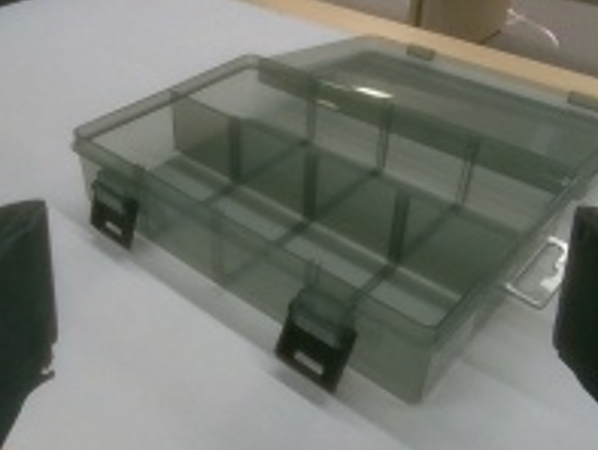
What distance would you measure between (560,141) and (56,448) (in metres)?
0.310

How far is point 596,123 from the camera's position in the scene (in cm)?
40.3

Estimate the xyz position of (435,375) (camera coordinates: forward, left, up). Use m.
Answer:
(0.239, -0.047, -0.052)

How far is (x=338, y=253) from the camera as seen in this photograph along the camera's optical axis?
12.10 inches

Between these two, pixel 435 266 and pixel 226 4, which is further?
pixel 226 4

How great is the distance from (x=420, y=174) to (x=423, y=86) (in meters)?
0.112

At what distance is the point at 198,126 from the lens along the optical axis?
1.124ft

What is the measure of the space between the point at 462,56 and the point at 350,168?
287 millimetres

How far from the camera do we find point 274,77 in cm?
38.5

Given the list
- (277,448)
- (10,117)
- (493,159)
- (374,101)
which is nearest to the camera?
(277,448)

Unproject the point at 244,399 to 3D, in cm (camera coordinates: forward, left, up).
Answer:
(24.1, 2.0, -6.3)

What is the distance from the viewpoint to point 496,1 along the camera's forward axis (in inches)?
85.10

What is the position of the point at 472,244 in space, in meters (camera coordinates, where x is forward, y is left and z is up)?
(0.270, -0.068, -0.007)

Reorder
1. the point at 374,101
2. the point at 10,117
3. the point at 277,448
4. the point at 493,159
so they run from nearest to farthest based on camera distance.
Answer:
1. the point at 277,448
2. the point at 493,159
3. the point at 374,101
4. the point at 10,117

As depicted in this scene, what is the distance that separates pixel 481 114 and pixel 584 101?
65 millimetres

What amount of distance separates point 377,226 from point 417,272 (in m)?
0.026

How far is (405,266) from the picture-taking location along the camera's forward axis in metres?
0.298

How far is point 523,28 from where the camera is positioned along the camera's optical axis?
225.6 centimetres

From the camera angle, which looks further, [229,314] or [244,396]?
[229,314]

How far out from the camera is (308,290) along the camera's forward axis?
24.0cm

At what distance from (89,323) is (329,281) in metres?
0.104

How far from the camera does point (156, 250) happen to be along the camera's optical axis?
12.03 inches

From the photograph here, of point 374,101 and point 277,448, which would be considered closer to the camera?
point 277,448
